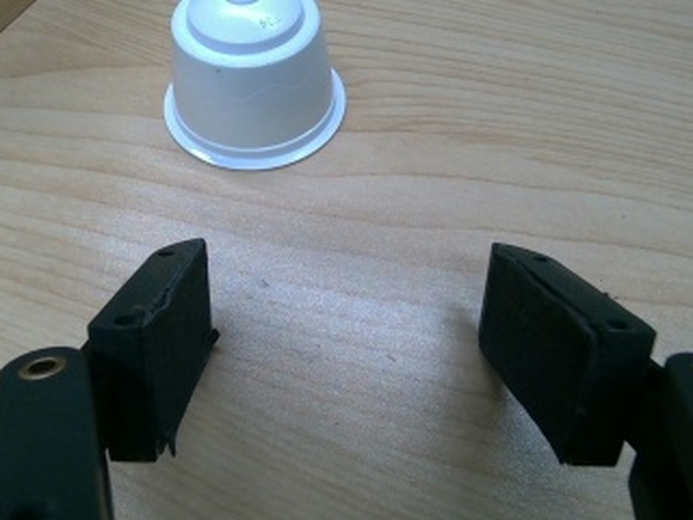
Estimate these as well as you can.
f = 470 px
- front-most of the white capsule at (250, 74), pixel (195, 287): pixel (195, 287)
- depth reading for pixel (390, 157) (mm): 136
- far object pixel (55, 499) vs pixel (414, 300): pixel (414, 300)
